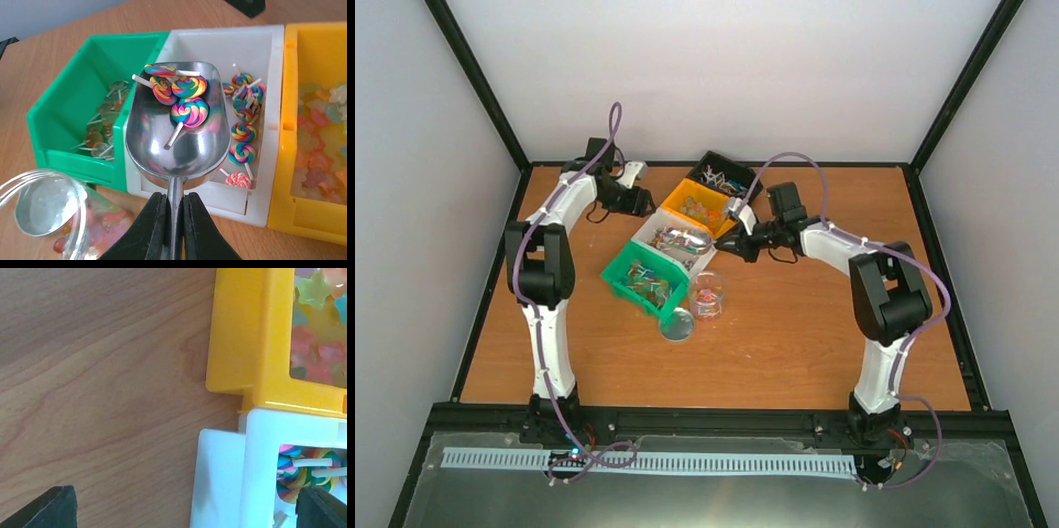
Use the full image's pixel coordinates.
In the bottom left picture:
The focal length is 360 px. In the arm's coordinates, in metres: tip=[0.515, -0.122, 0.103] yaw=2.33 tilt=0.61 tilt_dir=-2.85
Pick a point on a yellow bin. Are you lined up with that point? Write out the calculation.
Yellow bin: at (248, 288)
Where the gripper would land, going straight down: (135, 466)
Error right in the picture ≈ 0.035 m
Error up in the picture ≈ 0.076 m
Picture right, in the arm's axes = (cos(yaw), sin(yaw)) = (cos(2.33), sin(2.33)) = (-0.688, 0.725)
Picture up, in the arm's axes = (-sin(yaw), cos(yaw)) = (-0.725, -0.688)
Move = error right × picture right + error up × picture up = 0.035 × (-0.688, 0.725) + 0.076 × (-0.725, -0.688) = (-0.079, -0.027) m
New position = tip + move = (0.515, -0.122) + (-0.079, -0.027) = (0.436, -0.149) m
Length of the move = √((-0.079)² + (-0.027)²) = 0.083 m
Lined up (within 0.02 m)? 0.083 ≥ 0.02, so no
